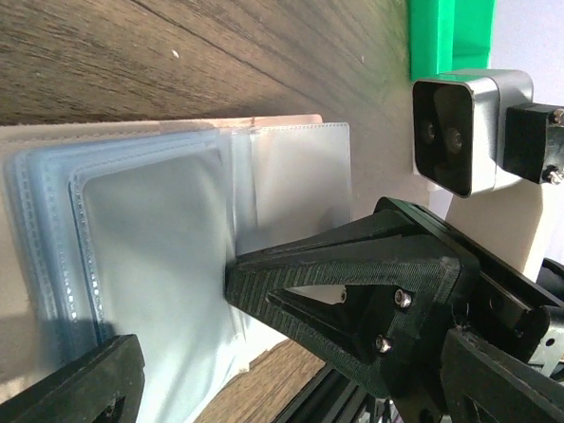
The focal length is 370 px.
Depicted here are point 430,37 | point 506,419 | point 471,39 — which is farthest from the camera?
point 471,39

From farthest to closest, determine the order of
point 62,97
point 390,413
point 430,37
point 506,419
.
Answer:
point 390,413 > point 430,37 > point 62,97 > point 506,419

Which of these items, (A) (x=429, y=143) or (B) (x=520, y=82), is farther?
(A) (x=429, y=143)

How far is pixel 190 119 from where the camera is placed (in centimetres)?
12.8

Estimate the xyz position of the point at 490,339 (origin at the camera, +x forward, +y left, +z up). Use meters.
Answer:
(0.126, -0.073, -0.044)

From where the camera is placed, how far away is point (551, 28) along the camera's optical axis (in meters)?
0.619

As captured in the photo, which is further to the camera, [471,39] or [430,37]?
[471,39]

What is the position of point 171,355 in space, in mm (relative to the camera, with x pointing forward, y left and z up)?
(114, 34, -44)

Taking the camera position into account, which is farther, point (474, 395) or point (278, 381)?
point (278, 381)

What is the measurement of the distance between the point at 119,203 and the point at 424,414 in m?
0.126

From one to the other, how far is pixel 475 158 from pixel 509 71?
0.031 m

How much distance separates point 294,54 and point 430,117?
79 mm

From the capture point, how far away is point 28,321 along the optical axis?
8.3 cm

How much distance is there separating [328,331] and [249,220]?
53 mm

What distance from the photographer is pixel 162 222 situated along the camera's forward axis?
0.351 feet

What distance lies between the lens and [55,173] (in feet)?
0.266

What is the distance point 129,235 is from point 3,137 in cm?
3.4

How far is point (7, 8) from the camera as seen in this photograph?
7.9cm

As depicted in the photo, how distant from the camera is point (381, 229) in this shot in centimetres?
15.3

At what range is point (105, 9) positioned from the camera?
98 mm

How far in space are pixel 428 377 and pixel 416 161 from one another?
89 millimetres

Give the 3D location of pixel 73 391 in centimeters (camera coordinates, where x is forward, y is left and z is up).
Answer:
(6.6, 3.8, -3.2)

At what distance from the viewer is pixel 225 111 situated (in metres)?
0.144
